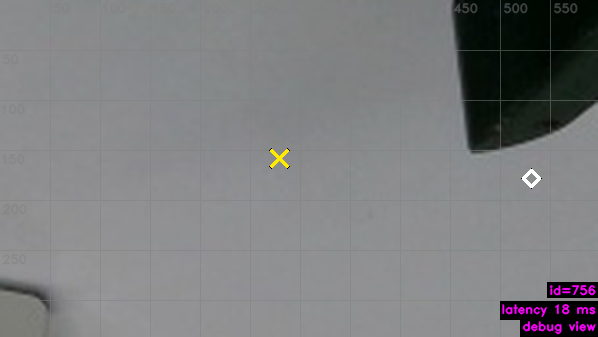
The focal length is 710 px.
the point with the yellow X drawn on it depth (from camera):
0.220 m.
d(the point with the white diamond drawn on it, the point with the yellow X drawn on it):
0.077 m.
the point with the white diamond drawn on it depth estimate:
0.226 m.
